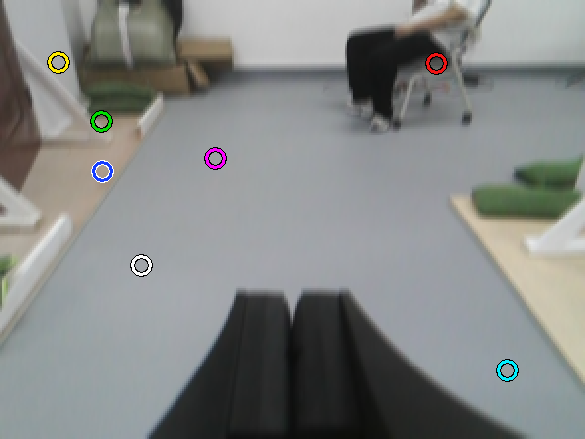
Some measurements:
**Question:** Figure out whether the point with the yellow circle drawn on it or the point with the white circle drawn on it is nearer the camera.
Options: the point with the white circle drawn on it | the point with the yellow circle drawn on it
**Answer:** the point with the white circle drawn on it

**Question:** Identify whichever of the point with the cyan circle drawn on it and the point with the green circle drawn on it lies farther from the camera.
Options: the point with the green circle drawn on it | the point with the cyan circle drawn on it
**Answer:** the point with the green circle drawn on it

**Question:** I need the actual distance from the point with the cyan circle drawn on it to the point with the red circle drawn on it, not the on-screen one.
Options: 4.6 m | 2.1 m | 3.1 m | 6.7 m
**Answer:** 2.1 m

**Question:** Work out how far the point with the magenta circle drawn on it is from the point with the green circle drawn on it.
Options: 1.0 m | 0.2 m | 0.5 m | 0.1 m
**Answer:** 1.0 m

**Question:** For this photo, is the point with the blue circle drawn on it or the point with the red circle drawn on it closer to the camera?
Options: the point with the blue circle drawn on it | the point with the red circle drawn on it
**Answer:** the point with the blue circle drawn on it

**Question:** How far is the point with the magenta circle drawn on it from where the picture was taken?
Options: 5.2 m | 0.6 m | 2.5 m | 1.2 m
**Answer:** 2.5 m

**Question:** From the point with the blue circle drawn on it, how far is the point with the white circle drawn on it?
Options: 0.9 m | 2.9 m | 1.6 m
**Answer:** 0.9 m

